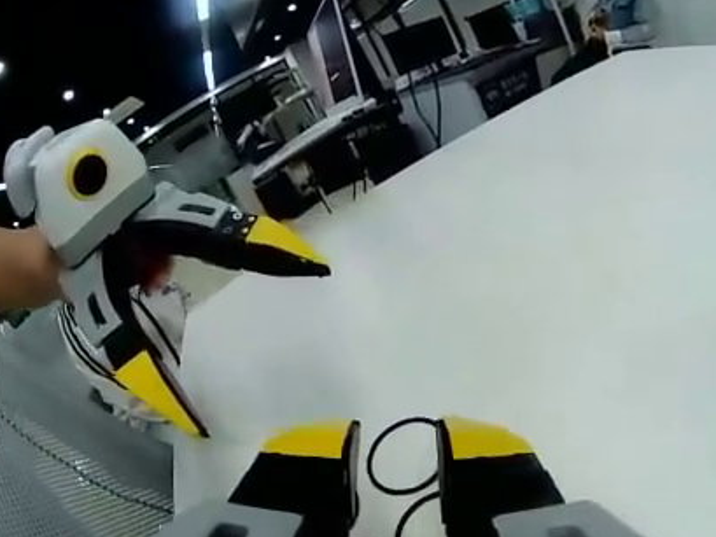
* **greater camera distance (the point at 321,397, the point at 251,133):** point at 251,133
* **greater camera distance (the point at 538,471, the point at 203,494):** point at 203,494
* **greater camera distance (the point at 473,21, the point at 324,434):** point at 473,21
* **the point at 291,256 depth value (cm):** 18.8
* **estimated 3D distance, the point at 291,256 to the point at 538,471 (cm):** 15.1
